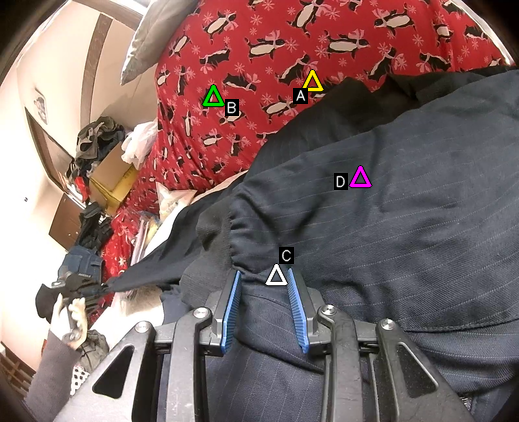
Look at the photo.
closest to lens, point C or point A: point C
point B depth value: 11 in
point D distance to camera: 5 in
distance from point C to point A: 10 in
